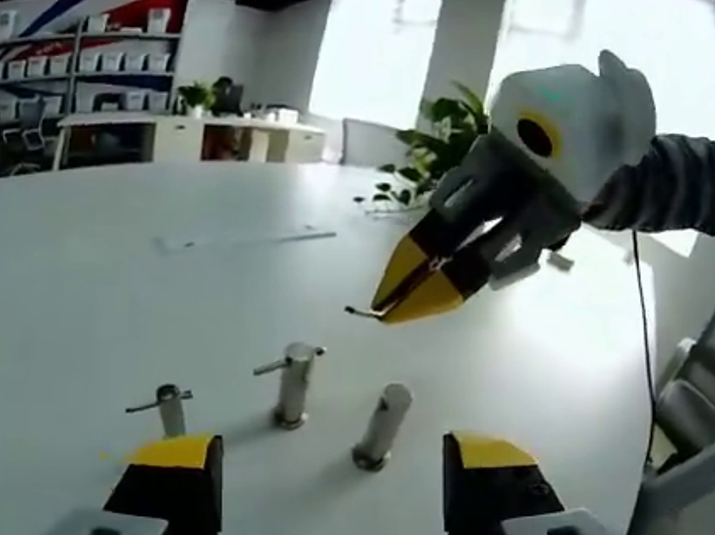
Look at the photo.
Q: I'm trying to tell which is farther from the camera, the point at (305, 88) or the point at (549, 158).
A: the point at (305, 88)
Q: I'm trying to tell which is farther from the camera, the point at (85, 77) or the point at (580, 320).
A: the point at (85, 77)
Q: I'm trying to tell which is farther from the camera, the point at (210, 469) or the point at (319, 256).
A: the point at (319, 256)
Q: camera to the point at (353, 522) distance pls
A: roughly 176 mm
